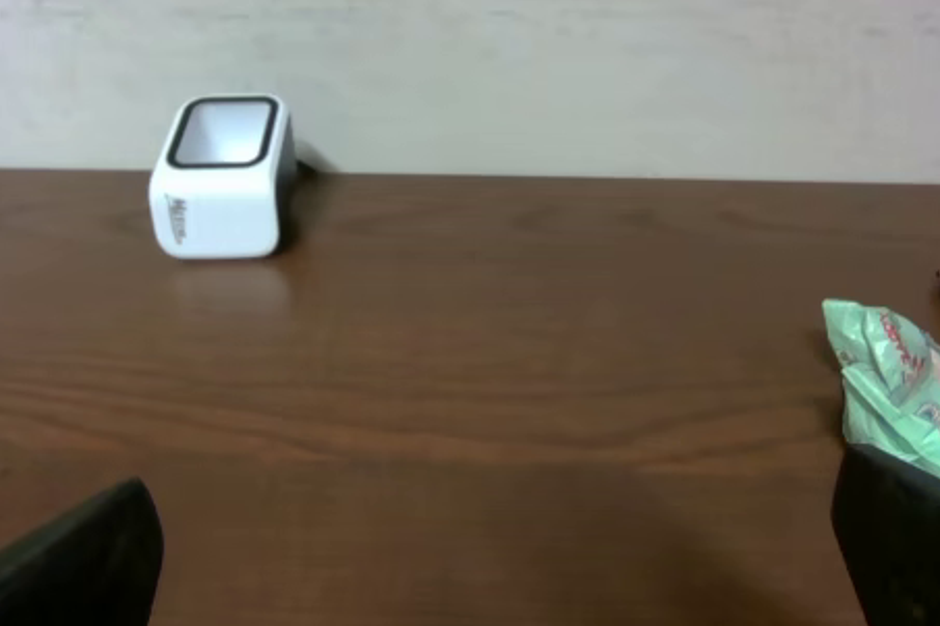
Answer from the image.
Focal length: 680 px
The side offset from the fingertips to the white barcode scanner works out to 17 centimetres to the left.
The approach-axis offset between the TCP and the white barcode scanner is 37 centimetres.
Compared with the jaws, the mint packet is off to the right.
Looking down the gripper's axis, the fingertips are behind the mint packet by 17 centimetres.
